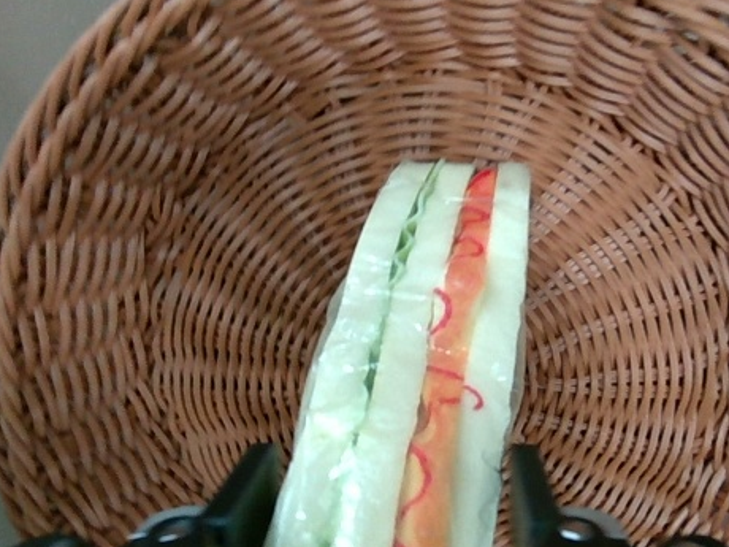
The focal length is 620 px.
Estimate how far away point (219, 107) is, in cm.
20.9
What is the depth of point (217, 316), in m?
0.232
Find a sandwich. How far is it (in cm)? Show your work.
Pixel: (428, 346)
Edges: (305, 393), (510, 423)
Size in pixels = sqrt((510 - 305)**2 + (423 - 393)**2) = 207 px
True size ~ 5.1 cm
Distance from the camera = focal length * true size / size in pixels = 620 * 5.1 / 207 = 15.3 cm
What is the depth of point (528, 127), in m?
0.212
